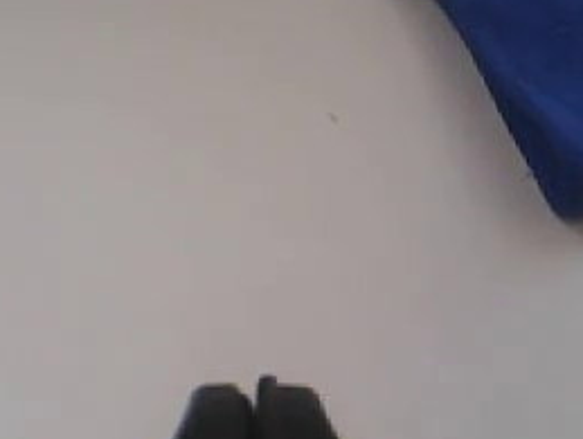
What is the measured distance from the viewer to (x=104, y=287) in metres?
0.410

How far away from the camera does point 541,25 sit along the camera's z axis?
1.600 ft

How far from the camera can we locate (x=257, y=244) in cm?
42.4

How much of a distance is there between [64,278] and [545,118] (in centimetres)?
19.6

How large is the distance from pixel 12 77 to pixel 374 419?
0.781 ft

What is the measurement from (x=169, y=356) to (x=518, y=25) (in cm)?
21.8

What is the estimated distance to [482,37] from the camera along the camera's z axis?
0.481 m

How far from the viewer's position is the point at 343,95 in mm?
484

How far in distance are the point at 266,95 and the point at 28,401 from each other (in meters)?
0.178

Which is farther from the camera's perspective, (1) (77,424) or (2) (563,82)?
(2) (563,82)

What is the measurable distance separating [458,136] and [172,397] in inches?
6.68

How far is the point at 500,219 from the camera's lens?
1.414 ft

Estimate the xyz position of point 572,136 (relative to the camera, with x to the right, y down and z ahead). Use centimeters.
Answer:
(10.7, -3.2, 42.8)

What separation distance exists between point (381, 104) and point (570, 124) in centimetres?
8.3

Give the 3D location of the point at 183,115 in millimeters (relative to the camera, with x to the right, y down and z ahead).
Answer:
(-47, -45, 476)

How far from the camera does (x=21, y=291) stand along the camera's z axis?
1.341 feet

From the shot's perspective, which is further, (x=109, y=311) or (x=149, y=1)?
(x=149, y=1)

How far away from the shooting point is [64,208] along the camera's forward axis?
43.9cm

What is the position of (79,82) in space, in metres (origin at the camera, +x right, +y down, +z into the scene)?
(-0.095, -0.062, 0.493)

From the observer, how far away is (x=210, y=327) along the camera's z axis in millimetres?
397
